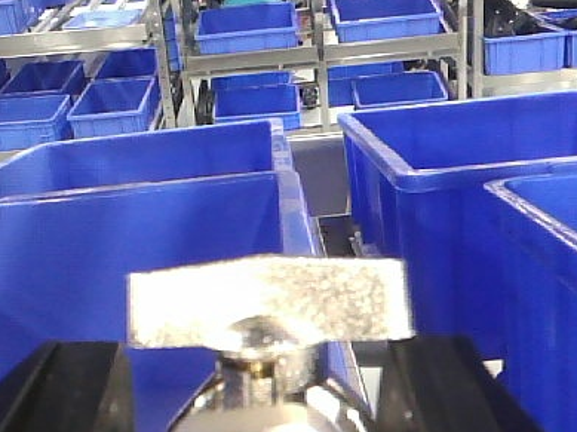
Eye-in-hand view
- Is the valve seen at (263, 416) more distant from the camera than 72 millimeters?
1: No
2: Yes
- 2
- Is the point at (86, 229) more distant from the camera than 300 millimeters?
1: Yes
2: No
- 1
- Is the point at (15, 218) more distant from the camera than 1000 millimeters?
1: Yes
2: No
- 2
